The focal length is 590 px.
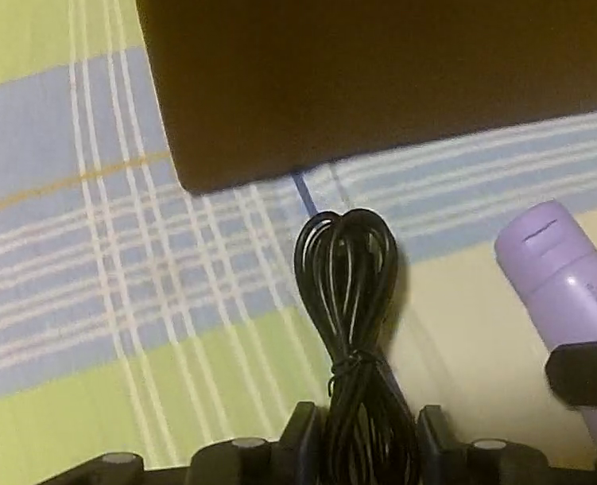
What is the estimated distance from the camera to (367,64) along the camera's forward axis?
7.02 inches

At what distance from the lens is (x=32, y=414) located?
168 mm

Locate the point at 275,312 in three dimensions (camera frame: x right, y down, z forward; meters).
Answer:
(-0.007, 0.022, 0.188)

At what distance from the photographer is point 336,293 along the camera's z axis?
6.92 inches

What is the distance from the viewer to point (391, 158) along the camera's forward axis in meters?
0.219

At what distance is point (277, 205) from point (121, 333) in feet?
0.228

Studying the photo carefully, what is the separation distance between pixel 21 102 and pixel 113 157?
6.1 cm

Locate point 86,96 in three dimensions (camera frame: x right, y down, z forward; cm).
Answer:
(-9.1, -6.2, 23.8)

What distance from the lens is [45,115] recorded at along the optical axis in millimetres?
232

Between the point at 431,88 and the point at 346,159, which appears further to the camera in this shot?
the point at 346,159

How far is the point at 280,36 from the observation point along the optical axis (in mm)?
160

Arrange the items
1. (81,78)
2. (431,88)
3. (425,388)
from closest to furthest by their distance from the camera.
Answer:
1. (425,388)
2. (431,88)
3. (81,78)

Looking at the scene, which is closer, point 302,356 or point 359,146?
point 302,356

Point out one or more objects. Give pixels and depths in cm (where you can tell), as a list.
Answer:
- coiled black cable [359,358]
- brown cardboard box [466,31]: 17.5 cm

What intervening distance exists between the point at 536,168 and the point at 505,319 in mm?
69

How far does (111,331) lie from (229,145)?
7.1 cm

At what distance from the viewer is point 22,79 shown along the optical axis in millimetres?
244

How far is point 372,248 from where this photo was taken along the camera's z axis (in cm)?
18.6
